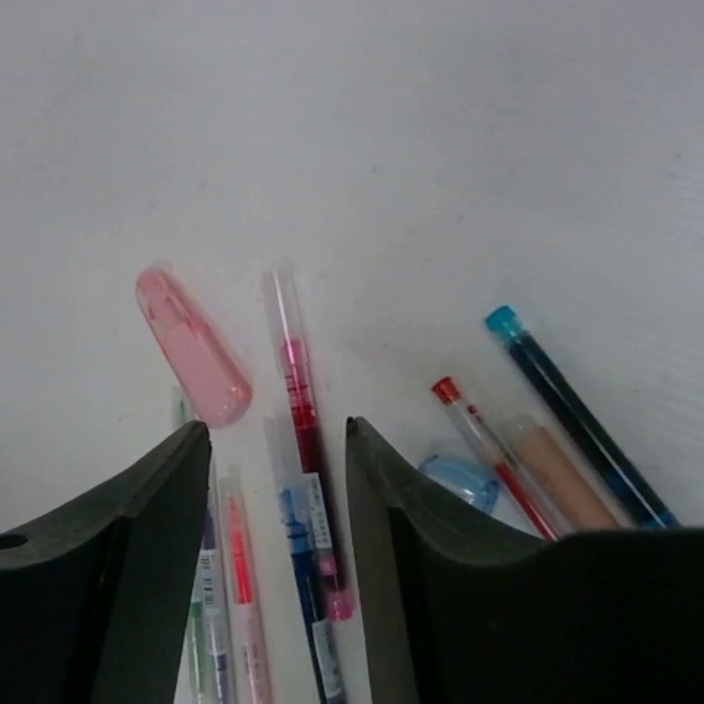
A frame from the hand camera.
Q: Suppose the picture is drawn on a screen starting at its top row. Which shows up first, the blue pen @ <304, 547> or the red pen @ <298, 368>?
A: the red pen
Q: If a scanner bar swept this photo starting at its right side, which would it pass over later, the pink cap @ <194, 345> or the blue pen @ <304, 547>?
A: the pink cap
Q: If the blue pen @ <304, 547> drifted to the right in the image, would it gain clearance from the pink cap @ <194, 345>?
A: yes
